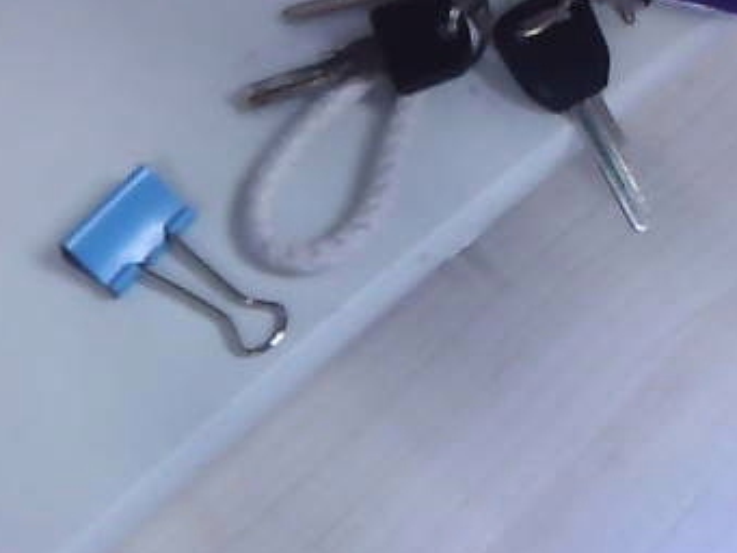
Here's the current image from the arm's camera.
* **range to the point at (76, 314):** 8.5 in
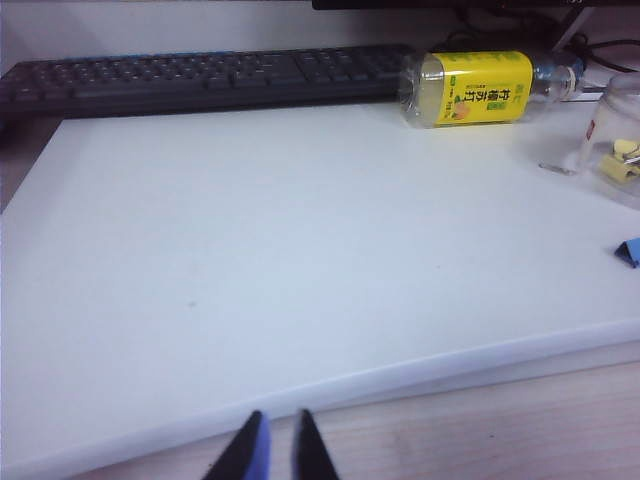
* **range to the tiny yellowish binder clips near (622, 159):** 13.1 in
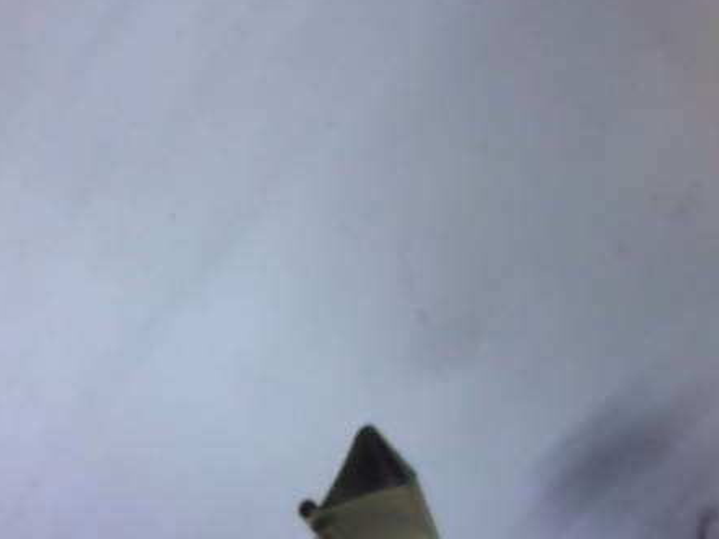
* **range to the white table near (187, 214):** 6.7 in
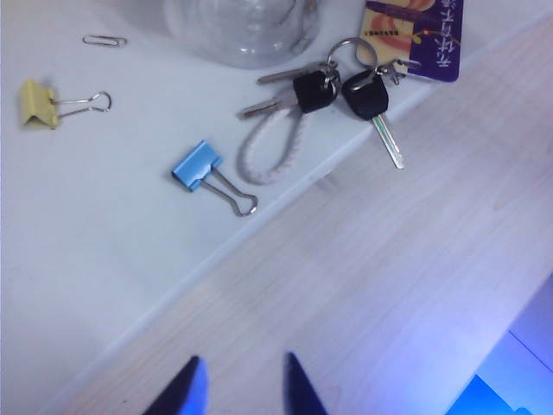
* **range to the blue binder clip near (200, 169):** 8.5 in
